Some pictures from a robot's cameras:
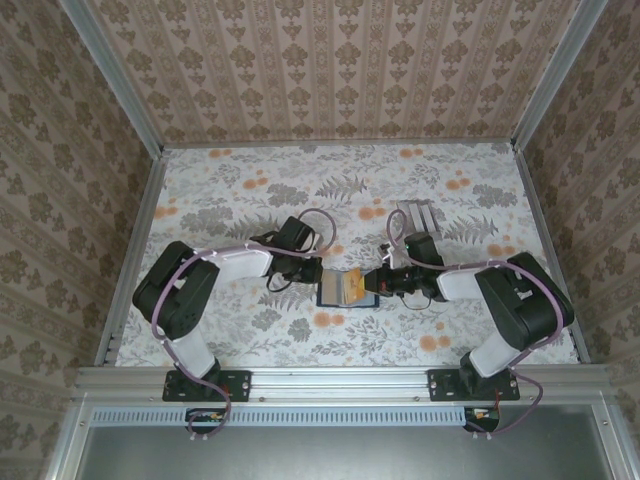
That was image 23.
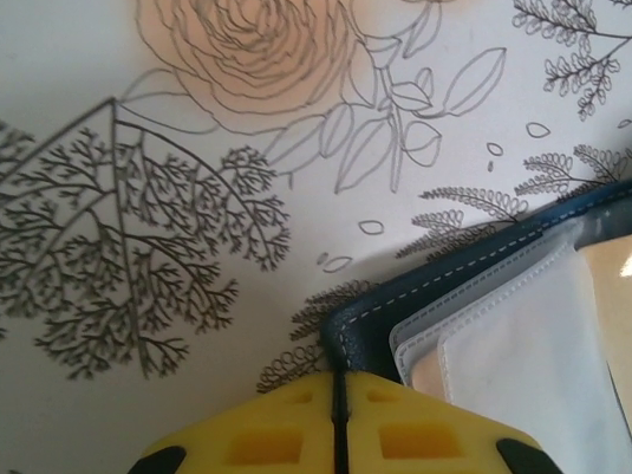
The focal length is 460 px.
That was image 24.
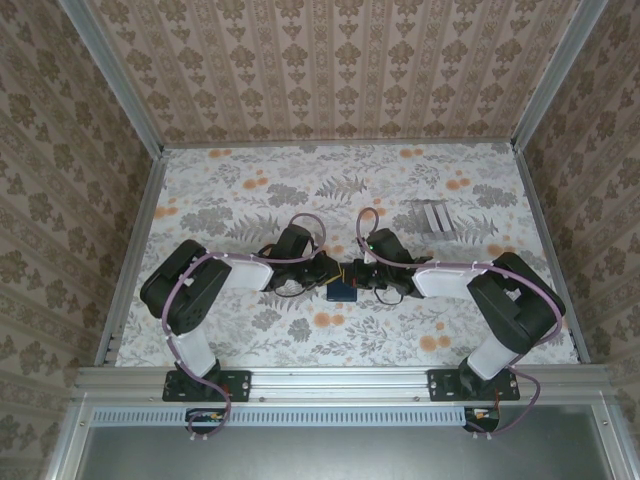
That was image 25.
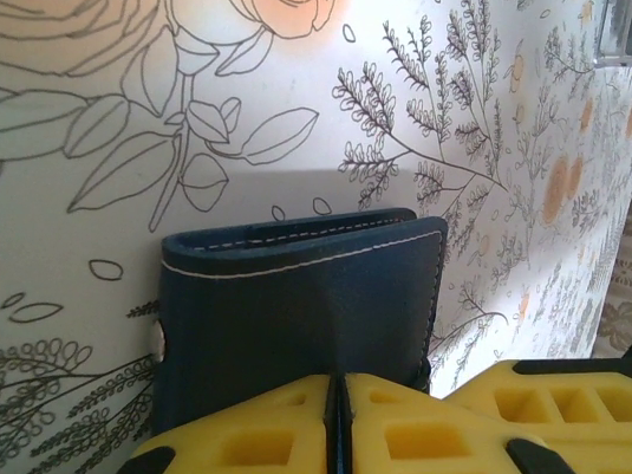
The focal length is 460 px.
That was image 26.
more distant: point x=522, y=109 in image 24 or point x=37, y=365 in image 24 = point x=522, y=109 in image 24
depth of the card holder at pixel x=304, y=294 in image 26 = 8.2 centimetres
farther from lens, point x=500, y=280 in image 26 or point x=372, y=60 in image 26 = point x=500, y=280 in image 26
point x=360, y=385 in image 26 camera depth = 8.2 centimetres
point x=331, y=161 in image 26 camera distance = 10.1 centimetres
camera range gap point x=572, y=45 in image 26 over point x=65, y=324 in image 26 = 14.6 centimetres
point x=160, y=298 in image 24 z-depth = 8.2 centimetres
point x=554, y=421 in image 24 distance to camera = 10.7 centimetres
